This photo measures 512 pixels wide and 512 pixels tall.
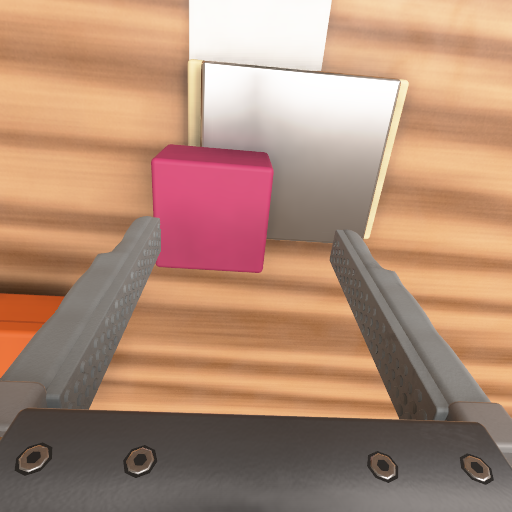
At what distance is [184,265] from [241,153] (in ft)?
0.268

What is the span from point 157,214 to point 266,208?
6.5cm

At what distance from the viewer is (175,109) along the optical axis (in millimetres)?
253

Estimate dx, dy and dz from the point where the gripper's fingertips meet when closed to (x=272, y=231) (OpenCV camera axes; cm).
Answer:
(1.7, -1.1, 10.5)

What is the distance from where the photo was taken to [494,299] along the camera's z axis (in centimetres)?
34.2

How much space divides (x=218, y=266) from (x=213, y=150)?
0.076 m

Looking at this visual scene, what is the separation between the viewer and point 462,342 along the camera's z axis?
366mm

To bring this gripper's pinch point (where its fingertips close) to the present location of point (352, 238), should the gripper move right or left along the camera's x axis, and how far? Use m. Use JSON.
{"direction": "right", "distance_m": 0.046}

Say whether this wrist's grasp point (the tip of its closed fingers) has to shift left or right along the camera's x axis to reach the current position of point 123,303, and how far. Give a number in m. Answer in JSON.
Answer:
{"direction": "left", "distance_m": 0.038}

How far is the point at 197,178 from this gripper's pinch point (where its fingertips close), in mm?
58

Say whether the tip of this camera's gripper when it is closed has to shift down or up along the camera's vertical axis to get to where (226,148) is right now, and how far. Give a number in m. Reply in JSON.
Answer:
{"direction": "up", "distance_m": 0.066}

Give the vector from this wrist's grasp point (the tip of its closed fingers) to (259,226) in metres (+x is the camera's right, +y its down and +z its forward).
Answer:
(0.006, -0.010, 0.049)

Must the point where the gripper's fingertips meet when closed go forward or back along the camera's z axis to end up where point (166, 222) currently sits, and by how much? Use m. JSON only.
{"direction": "forward", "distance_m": 0.046}

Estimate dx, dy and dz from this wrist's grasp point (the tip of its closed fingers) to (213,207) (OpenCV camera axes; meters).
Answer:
(-0.021, -0.021, 0.043)

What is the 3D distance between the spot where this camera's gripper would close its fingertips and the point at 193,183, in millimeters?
59

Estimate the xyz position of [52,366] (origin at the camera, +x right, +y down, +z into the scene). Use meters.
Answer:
(-0.045, 0.025, 0.079)

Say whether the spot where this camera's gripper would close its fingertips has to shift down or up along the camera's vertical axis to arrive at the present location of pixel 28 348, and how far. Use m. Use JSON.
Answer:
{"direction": "down", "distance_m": 0.030}

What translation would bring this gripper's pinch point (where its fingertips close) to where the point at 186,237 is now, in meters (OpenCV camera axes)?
(-0.039, -0.004, 0.051)

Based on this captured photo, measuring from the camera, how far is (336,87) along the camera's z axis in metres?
0.229

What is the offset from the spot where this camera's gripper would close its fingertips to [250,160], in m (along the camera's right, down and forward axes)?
(0.001, -0.050, 0.046)
